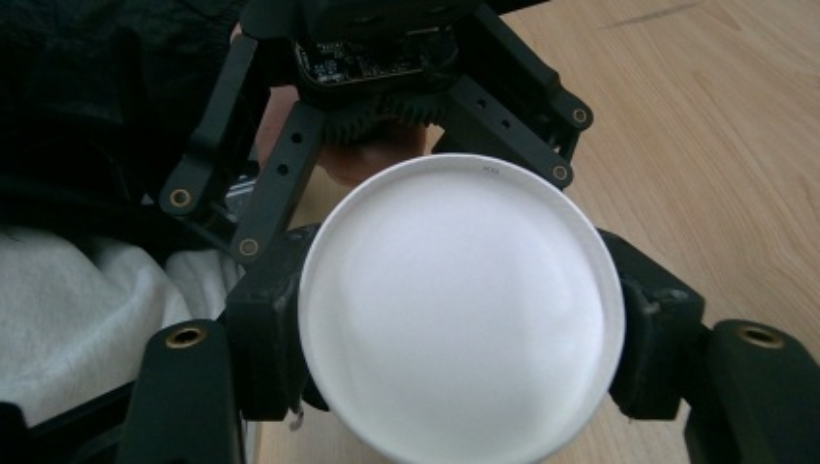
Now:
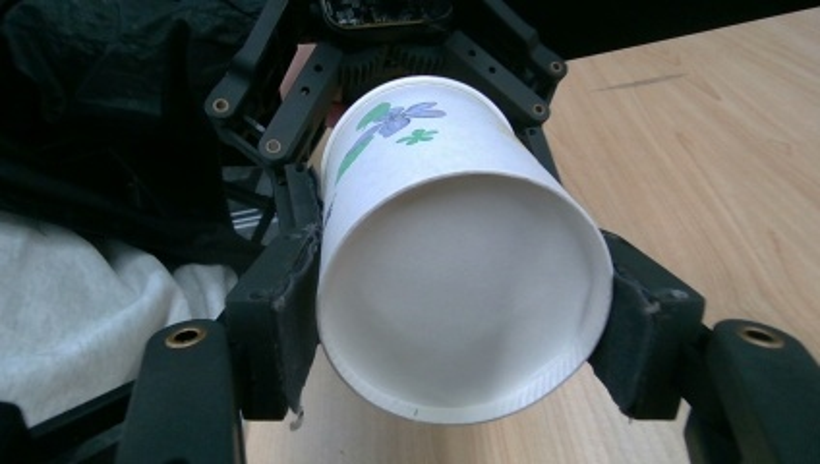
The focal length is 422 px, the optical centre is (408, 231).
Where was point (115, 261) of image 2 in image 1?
[99, 257]
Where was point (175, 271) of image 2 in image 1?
[166, 261]
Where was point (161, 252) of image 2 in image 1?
[149, 243]
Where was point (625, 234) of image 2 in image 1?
[643, 190]
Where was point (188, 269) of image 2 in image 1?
[180, 257]
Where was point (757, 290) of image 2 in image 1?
[788, 244]
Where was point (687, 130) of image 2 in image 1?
[704, 68]
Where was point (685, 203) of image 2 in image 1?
[706, 152]
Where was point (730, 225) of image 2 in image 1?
[756, 173]
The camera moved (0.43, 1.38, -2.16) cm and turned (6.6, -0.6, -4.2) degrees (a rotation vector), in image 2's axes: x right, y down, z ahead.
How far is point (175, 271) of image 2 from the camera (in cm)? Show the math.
Match in image 1: (166, 261)
Lens distortion: small
Corrected for the turn = (166, 261) rotated by (-6.6, 0.6, 4.2) degrees = (166, 292)
Shift in y = 292 - 271 = 21 px
Pixels from centre = 292 - 231 = 61 px
Depth = (focal length · move down - pixels from centre · move ahead) / shift = (422 · 1.38 - 61 · (-2.16)) / 21 = (582.36 - (-131.76)) / 21 = 714.12 / 21 = 34.0 cm
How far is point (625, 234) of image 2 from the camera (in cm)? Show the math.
Match in image 1: (643, 190)
Lens distortion: small
Corrected for the turn = (643, 190) rotated by (-6.6, 0.6, 4.2) degrees = (649, 256)
Shift in x = 649 - 625 = 24 px
Pixels from centre = 649 - 408 = 241 px
Depth = (focal length · move right - pixels from centre · move ahead) / shift = (422 · 0.43 - 241 · (-2.16)) / 24 = (181.46 - (-520.56)) / 24 = 702.02 / 24 = 29.3 cm
